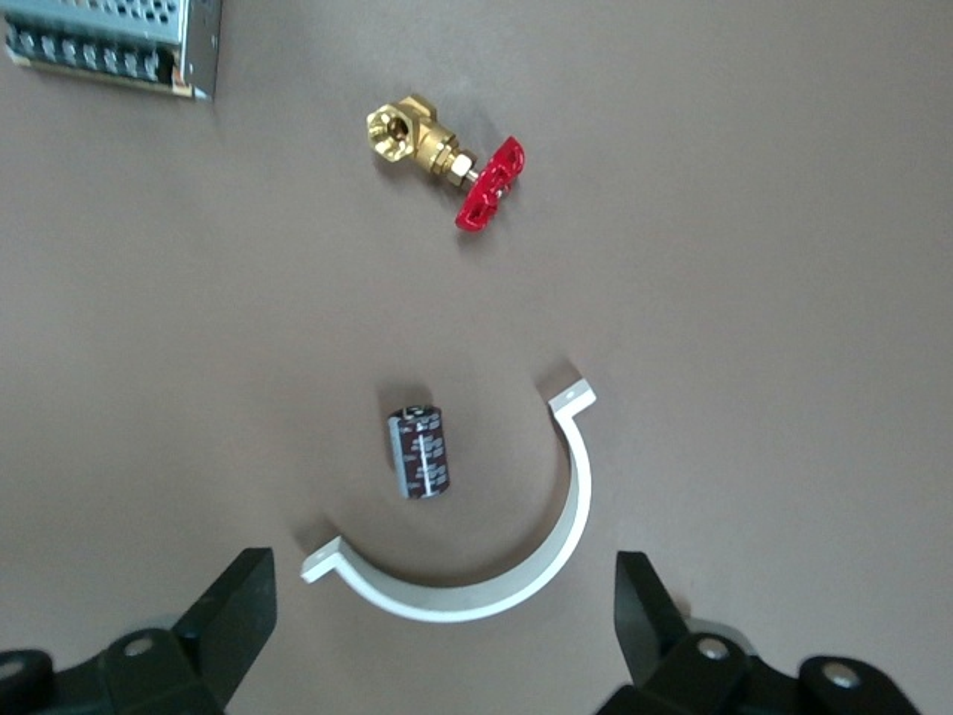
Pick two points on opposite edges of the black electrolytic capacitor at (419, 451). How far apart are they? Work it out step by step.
Real span ≈ 3.0 cm
Endpoints: (392, 455), (445, 448)
Span in the image = √((445 − 392)² + (455 − 448)²) = 53 px
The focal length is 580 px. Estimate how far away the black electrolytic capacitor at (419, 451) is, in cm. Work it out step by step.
Distance from the camera = focal length × real span ÷ span in the image = 580 × 3.0 ÷ 53 = 32.8 cm
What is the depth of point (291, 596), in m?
0.361
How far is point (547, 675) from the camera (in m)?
0.387
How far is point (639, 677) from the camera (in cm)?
12.5
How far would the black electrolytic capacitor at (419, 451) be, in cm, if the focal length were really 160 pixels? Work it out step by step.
Distance from the camera = focal length × real span ÷ span in the image = 160 × 3.0 ÷ 53 = 9.1 cm
